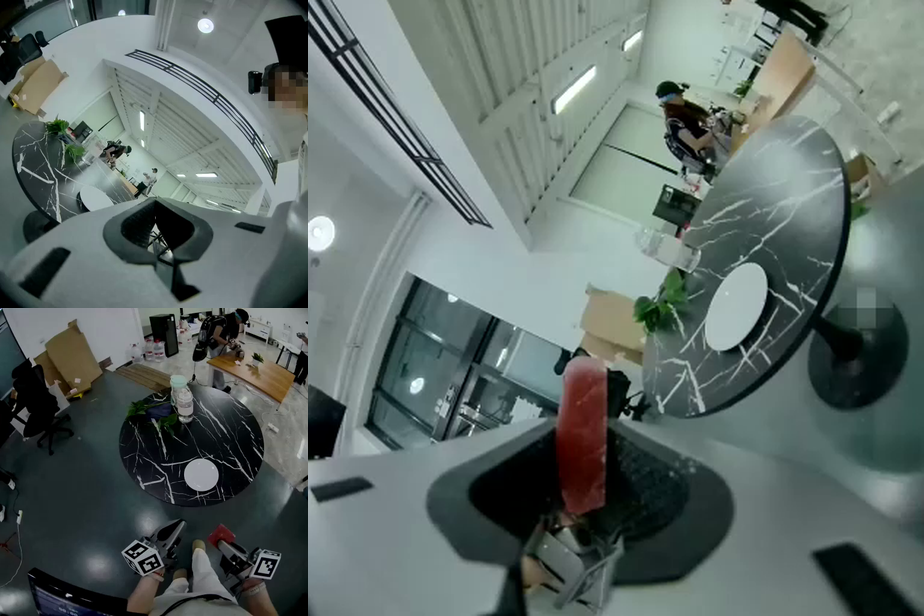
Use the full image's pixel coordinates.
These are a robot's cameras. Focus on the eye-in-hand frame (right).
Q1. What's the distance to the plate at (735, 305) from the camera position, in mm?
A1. Its depth is about 363 millimetres.

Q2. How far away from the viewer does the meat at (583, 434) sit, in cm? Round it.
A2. Maybe 8 centimetres.

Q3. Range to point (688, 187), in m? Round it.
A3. Roughly 4.36 metres from the viewpoint.

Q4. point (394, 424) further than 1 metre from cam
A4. Yes.

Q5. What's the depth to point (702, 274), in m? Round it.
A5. Somewhere near 0.57 metres.

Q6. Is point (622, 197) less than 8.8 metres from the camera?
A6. Yes.

